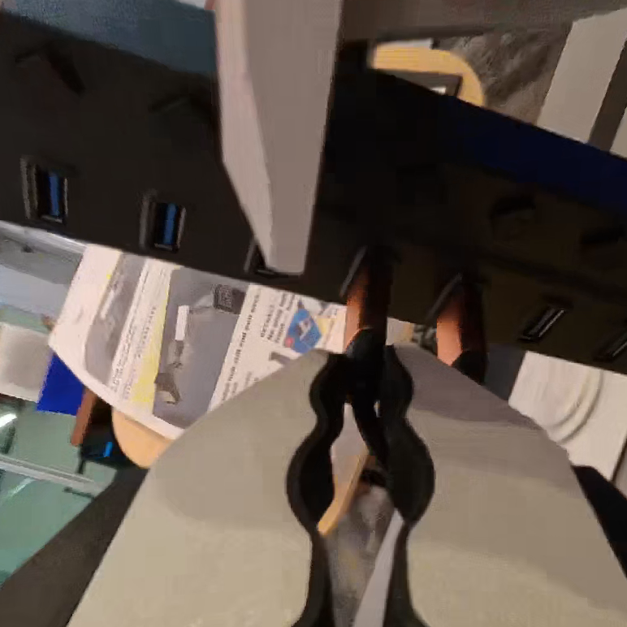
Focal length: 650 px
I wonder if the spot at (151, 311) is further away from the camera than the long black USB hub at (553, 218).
Yep

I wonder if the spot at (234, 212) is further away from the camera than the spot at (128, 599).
Yep

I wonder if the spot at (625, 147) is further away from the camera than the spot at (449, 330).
Yep

